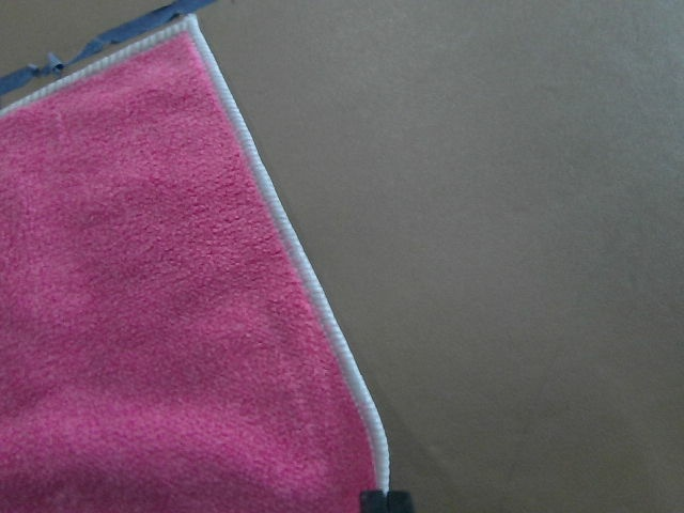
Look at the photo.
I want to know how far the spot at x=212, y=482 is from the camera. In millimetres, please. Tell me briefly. That's 172mm.
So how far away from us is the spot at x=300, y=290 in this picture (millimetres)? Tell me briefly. Estimated at 191mm.
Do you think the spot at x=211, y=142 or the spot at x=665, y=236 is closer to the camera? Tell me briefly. The spot at x=665, y=236, I think.
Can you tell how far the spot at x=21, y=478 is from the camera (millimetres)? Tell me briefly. Maybe 184mm.
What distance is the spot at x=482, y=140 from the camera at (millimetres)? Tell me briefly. Looks like 199mm.
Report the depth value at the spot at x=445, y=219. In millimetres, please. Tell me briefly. 193mm or so.
